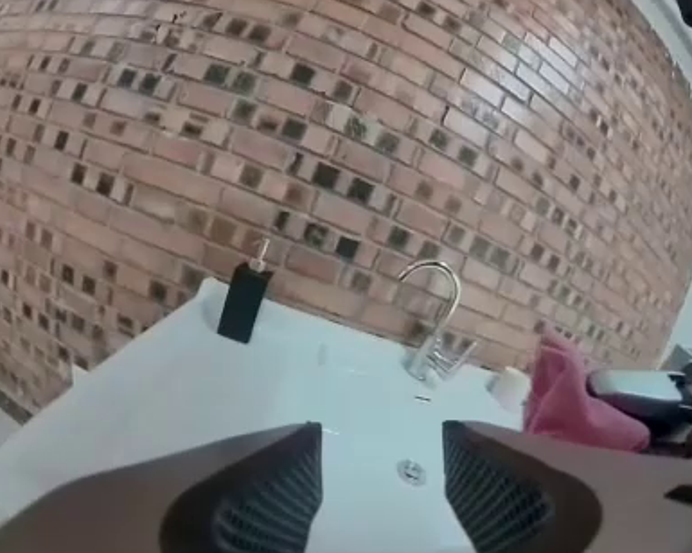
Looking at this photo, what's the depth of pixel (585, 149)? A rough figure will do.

roughly 596 mm

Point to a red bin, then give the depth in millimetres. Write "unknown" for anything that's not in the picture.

unknown

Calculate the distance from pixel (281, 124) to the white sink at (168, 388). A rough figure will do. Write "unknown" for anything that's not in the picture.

roughly 520 mm

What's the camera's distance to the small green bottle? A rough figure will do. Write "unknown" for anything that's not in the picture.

unknown

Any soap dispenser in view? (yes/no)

yes

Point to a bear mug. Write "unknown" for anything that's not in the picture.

unknown

